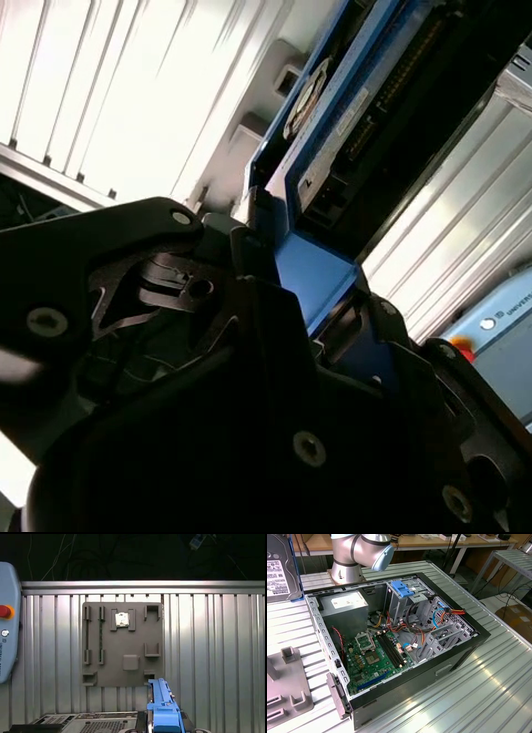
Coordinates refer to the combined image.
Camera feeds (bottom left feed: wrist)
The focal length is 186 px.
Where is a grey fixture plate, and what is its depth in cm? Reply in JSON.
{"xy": [123, 643], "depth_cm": 47.9}
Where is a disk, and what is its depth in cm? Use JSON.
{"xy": [161, 707], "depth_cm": 13.8}
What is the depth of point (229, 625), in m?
0.50
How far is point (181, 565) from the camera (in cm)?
133.8
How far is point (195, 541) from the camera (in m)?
1.34
